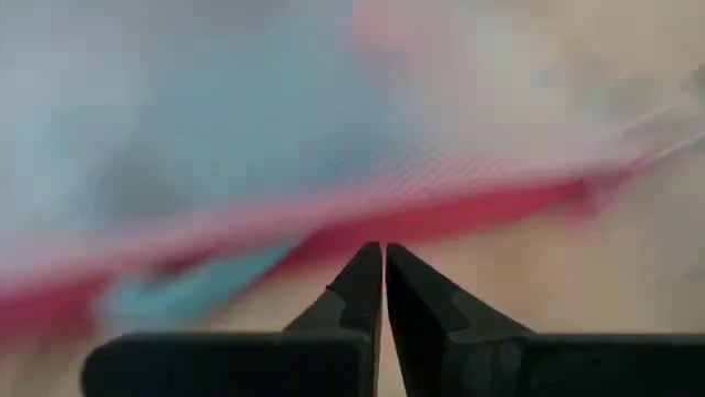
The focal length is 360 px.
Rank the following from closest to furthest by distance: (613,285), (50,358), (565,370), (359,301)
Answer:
(565,370) → (359,301) → (50,358) → (613,285)

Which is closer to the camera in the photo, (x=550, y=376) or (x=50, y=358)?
(x=550, y=376)

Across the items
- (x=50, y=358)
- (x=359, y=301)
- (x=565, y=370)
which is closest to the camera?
(x=565, y=370)

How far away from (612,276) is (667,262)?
0.116 feet

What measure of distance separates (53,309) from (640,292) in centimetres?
25.4

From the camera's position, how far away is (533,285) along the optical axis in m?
0.169

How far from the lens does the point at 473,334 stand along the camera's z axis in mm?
58

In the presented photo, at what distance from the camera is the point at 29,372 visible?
0.128 metres

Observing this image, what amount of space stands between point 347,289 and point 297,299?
0.075 m

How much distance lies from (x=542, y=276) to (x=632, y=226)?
2.65 inches

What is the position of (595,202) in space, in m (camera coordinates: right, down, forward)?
(0.133, 0.002, 0.197)

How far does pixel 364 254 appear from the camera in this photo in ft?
0.309

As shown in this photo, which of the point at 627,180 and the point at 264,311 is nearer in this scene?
the point at 264,311

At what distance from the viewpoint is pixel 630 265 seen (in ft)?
0.593

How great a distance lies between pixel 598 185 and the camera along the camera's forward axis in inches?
7.93

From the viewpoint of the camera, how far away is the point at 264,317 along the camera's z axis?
0.453 ft

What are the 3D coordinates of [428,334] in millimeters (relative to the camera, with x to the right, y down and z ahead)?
(14, 25, 68)

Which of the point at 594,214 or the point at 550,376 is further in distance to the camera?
the point at 594,214

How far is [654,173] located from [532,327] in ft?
0.450

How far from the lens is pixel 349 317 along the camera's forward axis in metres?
0.063

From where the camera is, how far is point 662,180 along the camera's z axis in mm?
214

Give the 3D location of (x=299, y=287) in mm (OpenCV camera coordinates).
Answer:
(-21, 36, 144)
